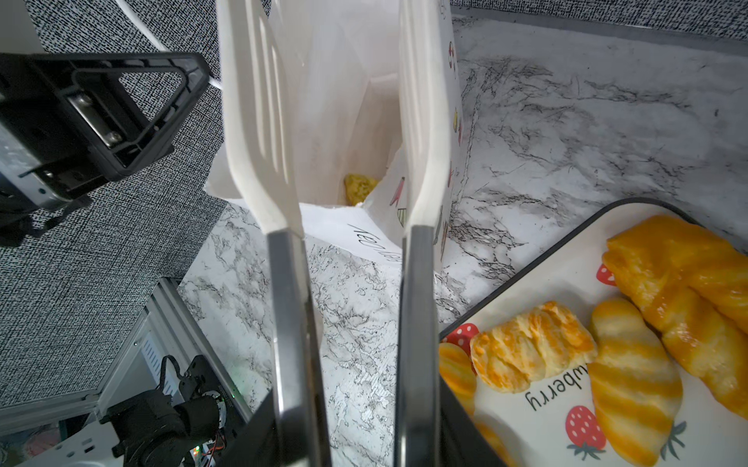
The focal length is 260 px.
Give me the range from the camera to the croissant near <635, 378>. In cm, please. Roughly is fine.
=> 23 centimetres
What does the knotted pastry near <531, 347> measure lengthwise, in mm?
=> 109 millimetres
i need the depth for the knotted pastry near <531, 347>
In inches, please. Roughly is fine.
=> 10 inches
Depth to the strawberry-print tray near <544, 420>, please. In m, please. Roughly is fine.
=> 0.27 metres
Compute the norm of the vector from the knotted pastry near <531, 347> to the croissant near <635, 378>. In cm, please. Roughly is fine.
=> 8 centimetres
